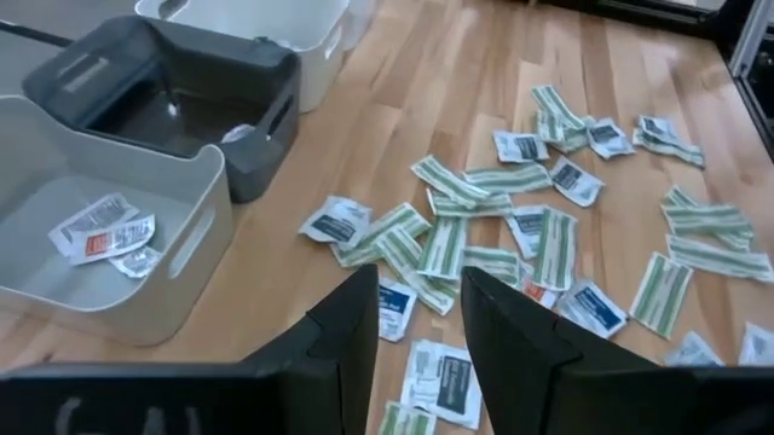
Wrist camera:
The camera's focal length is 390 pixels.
**If the white packet @ (336, 224) had been mistakenly moved to exactly where the green-and-white strip packet @ (554, 266) is, which way would it need to go back in the image, right or left?**
left

**If the camera pans right, does the green-and-white strip packet @ (554, 266) leave the frame later or earlier than whatever is at the centre right now?**
later

